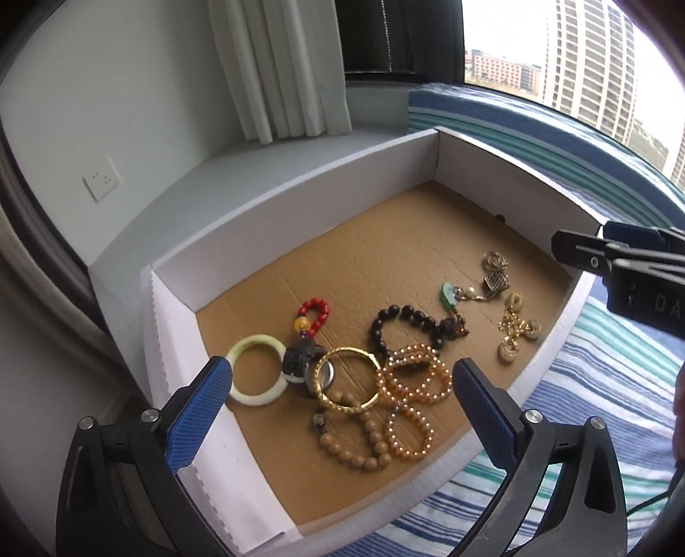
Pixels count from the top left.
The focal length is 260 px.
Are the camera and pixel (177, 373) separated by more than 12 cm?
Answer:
yes
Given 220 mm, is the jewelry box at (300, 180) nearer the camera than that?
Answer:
no
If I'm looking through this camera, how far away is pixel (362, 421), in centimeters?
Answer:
22.2 cm
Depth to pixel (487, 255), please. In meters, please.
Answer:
0.311 m
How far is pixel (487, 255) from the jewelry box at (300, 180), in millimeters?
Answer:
259 mm
